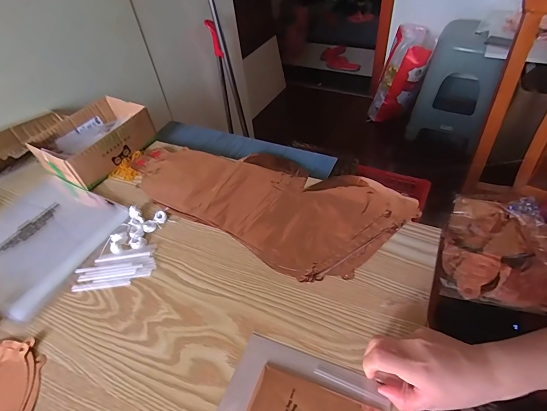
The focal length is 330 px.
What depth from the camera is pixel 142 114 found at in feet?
2.12

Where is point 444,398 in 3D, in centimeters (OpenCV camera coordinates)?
(15.8, 17.8, 30.7)

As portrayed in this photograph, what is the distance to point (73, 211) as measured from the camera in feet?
1.87

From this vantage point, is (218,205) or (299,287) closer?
(299,287)

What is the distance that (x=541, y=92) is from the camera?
1.53 metres

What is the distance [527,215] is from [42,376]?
1056 millimetres

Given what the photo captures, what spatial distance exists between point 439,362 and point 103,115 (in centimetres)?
73.4

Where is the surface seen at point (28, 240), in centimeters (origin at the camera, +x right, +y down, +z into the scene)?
(-38.7, 5.5, 53.3)

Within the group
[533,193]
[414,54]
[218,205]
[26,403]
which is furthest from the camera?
[414,54]

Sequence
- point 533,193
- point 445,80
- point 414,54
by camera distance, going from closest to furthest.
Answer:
point 533,193 → point 414,54 → point 445,80

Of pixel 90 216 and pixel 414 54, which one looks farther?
pixel 414 54

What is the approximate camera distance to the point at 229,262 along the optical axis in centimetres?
47.7

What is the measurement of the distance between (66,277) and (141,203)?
0.16 meters

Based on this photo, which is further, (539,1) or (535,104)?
(535,104)

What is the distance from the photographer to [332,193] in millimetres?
555

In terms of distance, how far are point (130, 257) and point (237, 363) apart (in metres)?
0.23

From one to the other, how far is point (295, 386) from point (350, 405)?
0.06m

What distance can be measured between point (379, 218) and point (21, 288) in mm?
526

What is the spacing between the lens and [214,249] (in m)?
0.50

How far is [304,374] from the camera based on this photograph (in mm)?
365

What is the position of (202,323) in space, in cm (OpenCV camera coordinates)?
(-8.9, 14.7, 41.8)

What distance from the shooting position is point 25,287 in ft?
1.57

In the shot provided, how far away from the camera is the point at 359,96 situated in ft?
7.95
